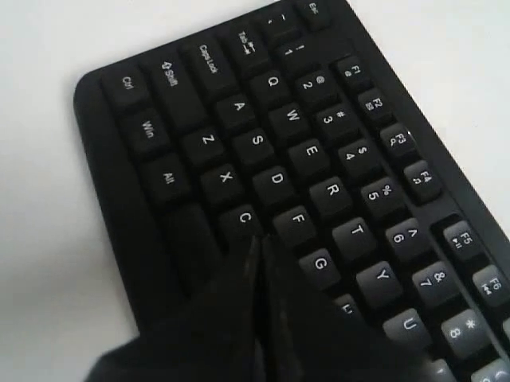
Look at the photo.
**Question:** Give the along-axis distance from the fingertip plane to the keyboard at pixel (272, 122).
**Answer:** 6.8cm.

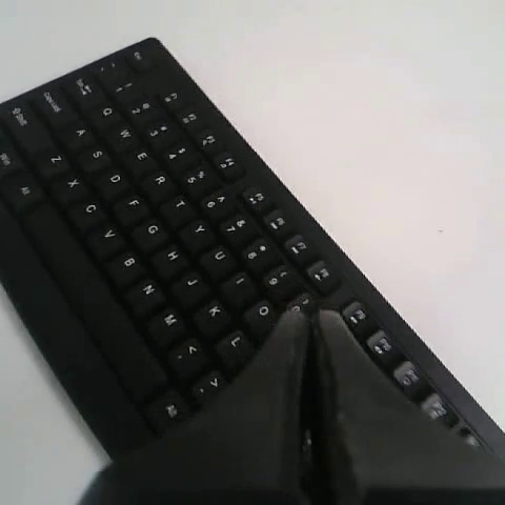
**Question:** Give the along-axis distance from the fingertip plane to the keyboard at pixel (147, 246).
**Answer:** 14.6cm.

